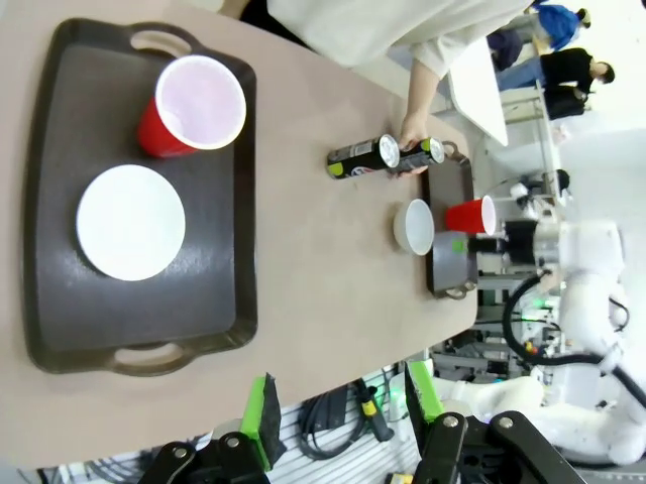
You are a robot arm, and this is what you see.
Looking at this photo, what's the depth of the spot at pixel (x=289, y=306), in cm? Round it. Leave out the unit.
56

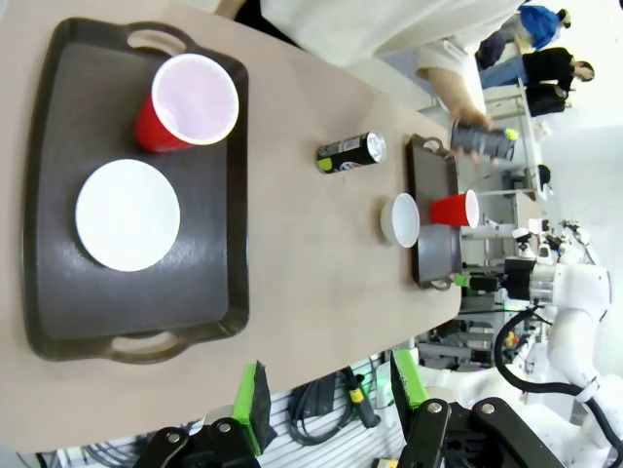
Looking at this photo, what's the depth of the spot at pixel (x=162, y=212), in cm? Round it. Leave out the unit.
37

